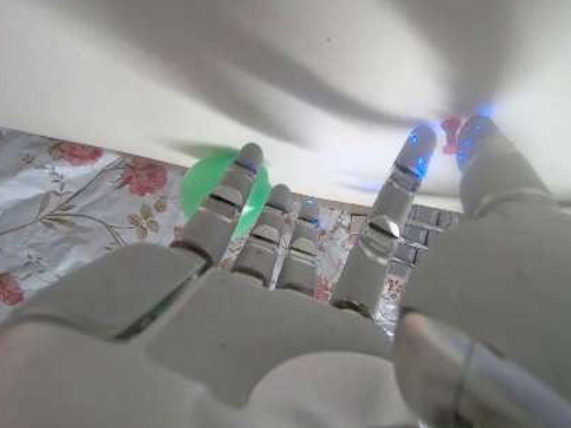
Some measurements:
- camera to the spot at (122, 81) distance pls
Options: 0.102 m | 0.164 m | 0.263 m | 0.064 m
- 0.164 m
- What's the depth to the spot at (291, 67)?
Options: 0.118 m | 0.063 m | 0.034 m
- 0.118 m
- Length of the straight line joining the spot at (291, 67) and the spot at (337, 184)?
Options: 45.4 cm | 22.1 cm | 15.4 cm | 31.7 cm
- 22.1 cm
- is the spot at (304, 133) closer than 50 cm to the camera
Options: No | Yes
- Yes
